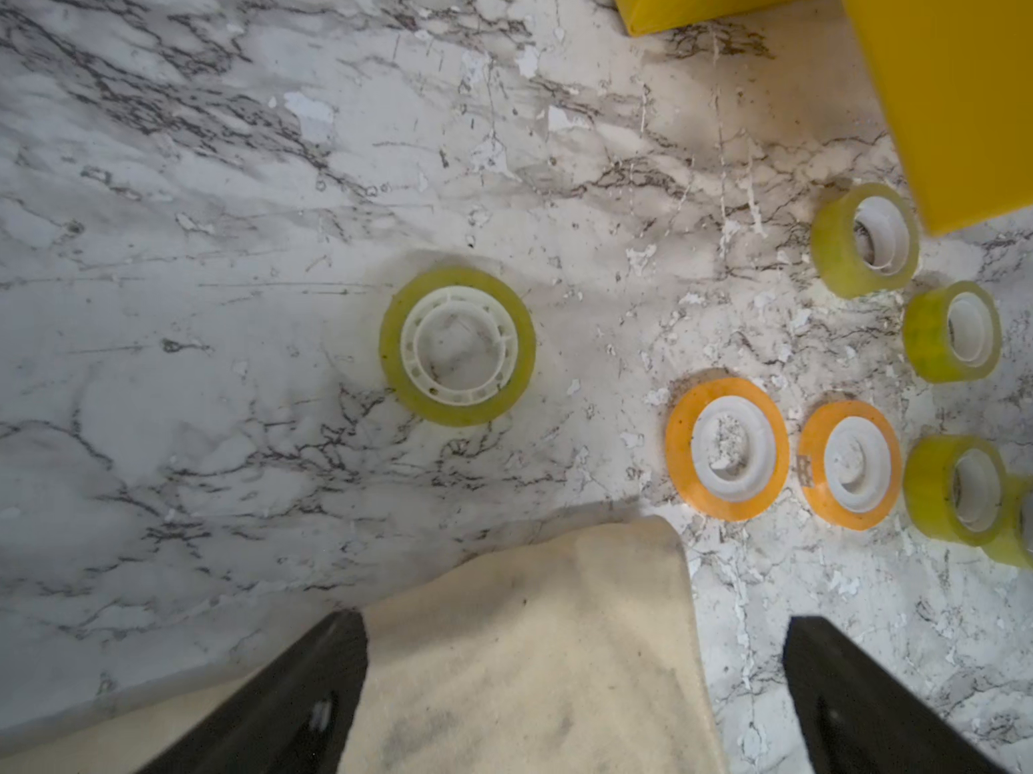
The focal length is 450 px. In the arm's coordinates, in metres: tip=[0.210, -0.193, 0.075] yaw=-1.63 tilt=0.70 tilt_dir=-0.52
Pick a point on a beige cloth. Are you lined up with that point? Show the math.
Beige cloth: at (534, 661)
Going straight down, the gripper lands at: (516, 573)
Offset right in the picture ≈ 0.008 m
Offset up in the picture ≈ -0.029 m
Picture right, in the arm's axes = (cos(yaw), sin(yaw)) = (cos(-1.63), sin(-1.63)) = (-0.059, -0.998)
Picture up, in the arm's axes = (-sin(yaw), cos(yaw)) = (0.998, -0.059)
Move = offset right × picture right + offset up × picture up = 0.008 × (-0.059, -0.998) + (-0.029) × (0.998, -0.059) = (-0.029, -0.006) m
Goal = tip + move = (0.210, -0.193) + (-0.029, -0.006) = (0.181, -0.199) m
Distance to move = √((-0.029)² + (-0.006)²) = 0.030 m
Lined up (within 0.02 m)? 0.030 ≥ 0.02, so no
